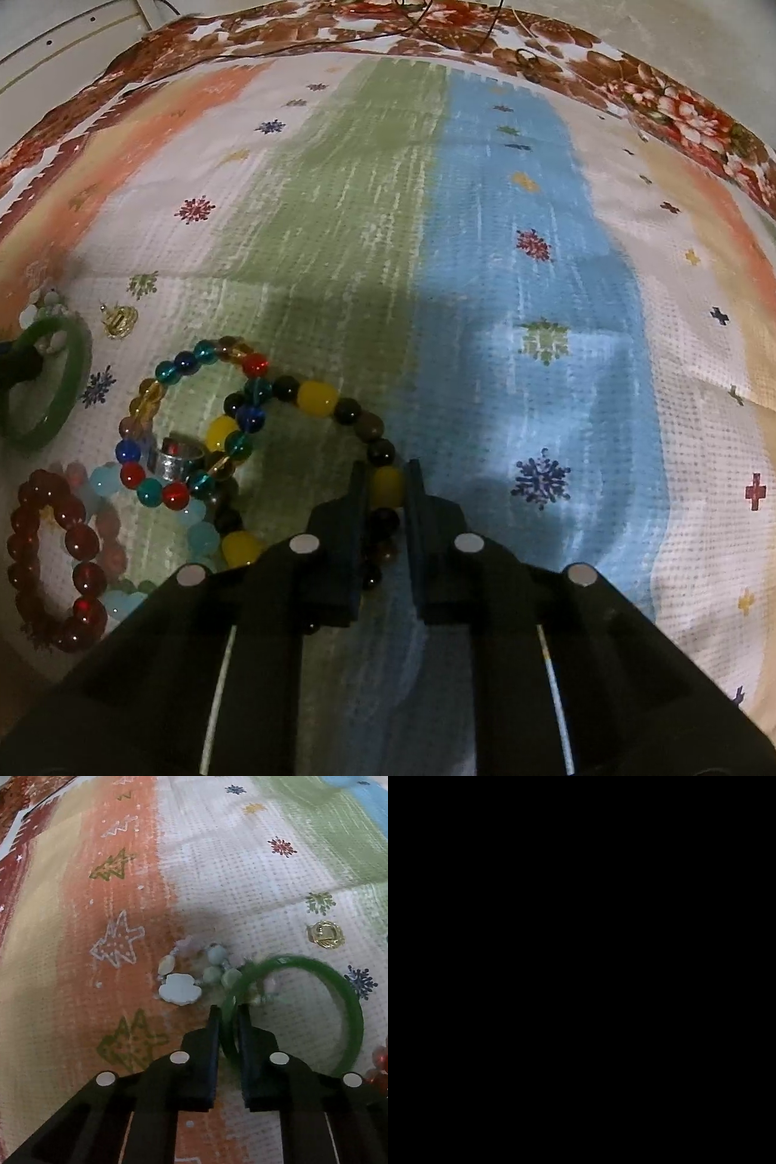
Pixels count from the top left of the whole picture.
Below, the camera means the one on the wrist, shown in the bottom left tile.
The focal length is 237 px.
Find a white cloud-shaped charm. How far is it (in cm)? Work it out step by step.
Position in the image: (180, 989)
Endpoints: (161, 984), (201, 994)
Span in pixels = √((201 − 161)² + (994 − 984)²) = 41 px
Real span ≈ 2.2 cm
Depth = focal length × real span ÷ span in pixels = 237 × 2.2 ÷ 41 = 12.7 cm
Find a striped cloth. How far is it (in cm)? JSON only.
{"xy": [232, 864], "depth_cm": 15.9}
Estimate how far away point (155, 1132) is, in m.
0.045
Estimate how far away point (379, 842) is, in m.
0.174
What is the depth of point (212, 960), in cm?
12.9
